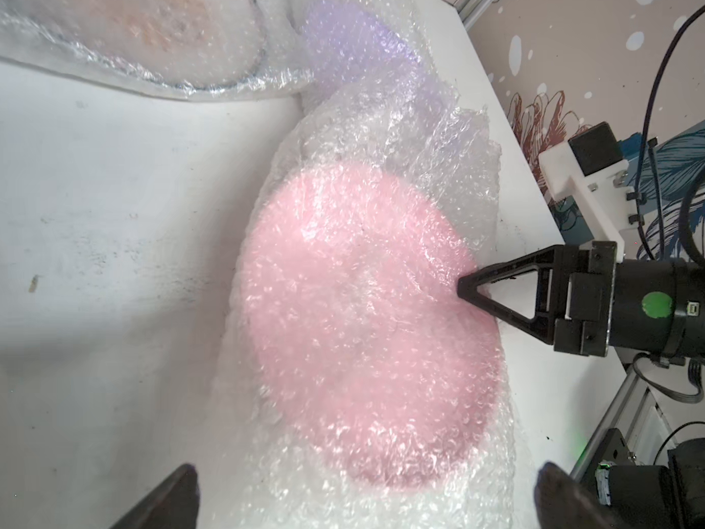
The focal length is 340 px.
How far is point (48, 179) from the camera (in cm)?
17.6
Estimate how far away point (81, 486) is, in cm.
14.7
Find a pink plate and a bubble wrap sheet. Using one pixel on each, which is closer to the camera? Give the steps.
Pink plate: pixel (379, 355), depth ≈ 19.2 cm
Bubble wrap sheet: pixel (202, 42), depth ≈ 25.2 cm
Comparison: 19.2 < 25.2
Closer: pink plate
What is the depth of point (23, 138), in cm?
17.5
